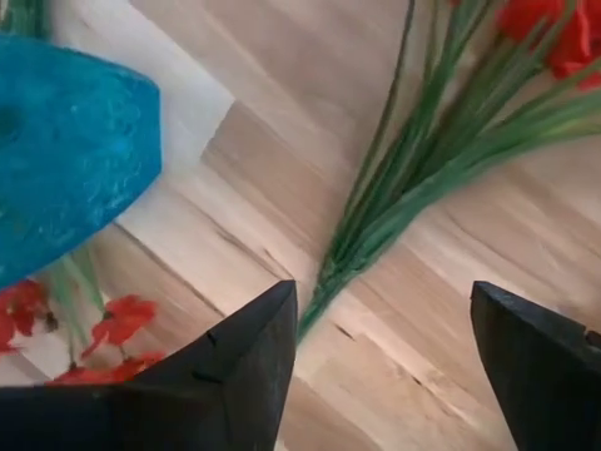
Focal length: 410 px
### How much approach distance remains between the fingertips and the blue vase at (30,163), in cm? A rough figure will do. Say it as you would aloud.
one centimetre

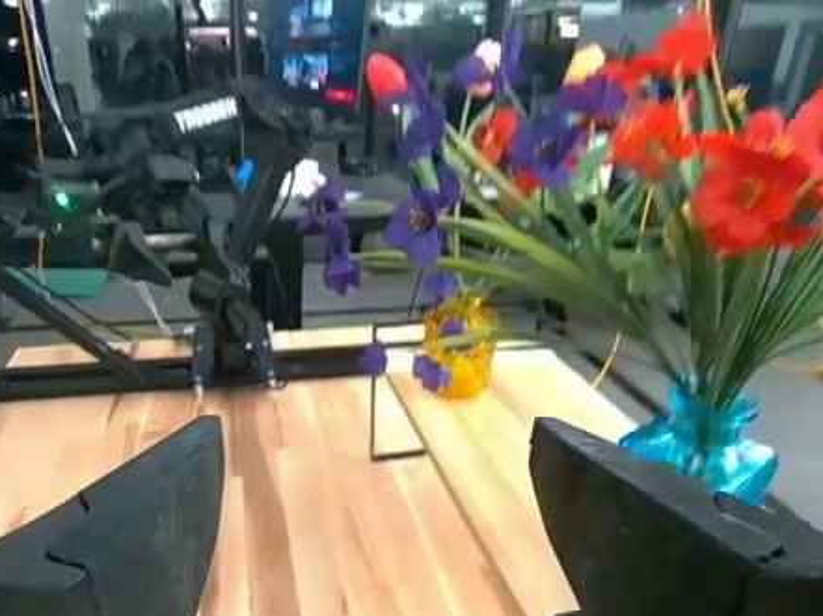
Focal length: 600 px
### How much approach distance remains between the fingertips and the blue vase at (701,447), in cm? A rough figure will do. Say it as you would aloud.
twenty centimetres

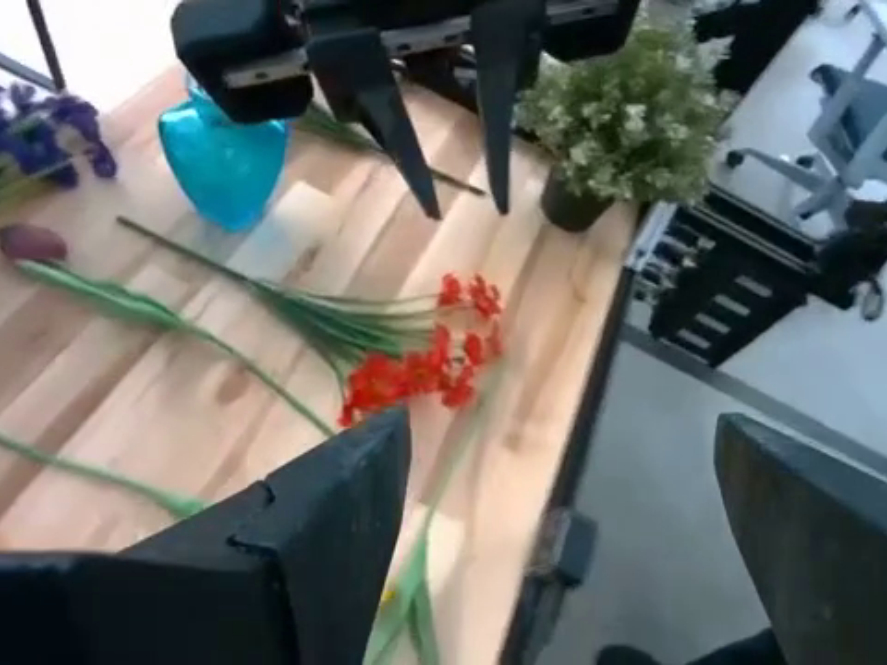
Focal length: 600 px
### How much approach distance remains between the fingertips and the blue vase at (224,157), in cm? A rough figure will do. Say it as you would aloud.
thirty-six centimetres

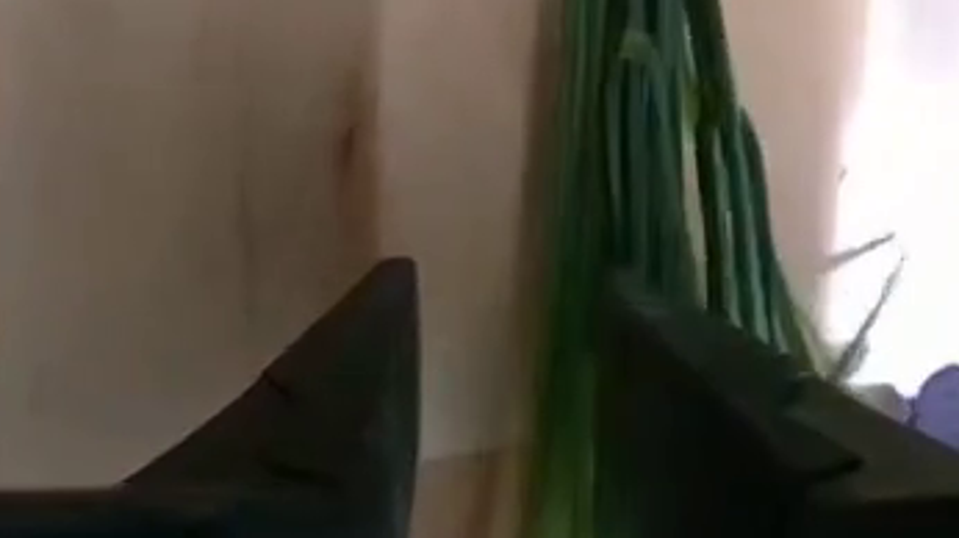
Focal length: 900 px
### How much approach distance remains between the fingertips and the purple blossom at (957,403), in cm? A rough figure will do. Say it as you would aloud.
five centimetres

